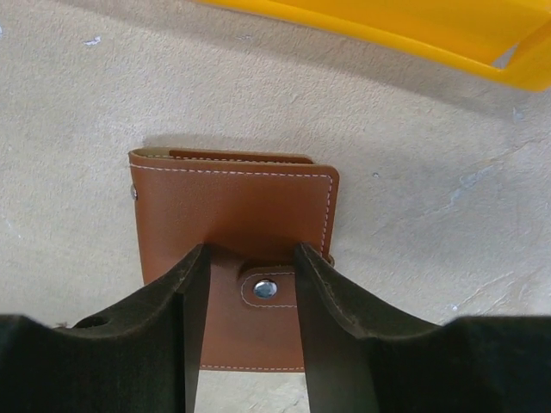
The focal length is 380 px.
I want to know how far the spot at [141, 77] is from the camera.
It's 13.7 cm away.
Depth reading at the spot at [196, 151]?
14.9 cm.
Could you estimate how far the spot at [208, 182] is from the camera?
It's about 14.2 cm away.
Could you figure out which of the spot at [34, 151] and the spot at [541, 341] is farther away?
The spot at [34, 151].
please estimate depth for the spot at [328, 255]
Roughly 15.8 cm from the viewpoint.
Can you tell how far the spot at [19, 142] is from the camera?
Around 15.0 cm.
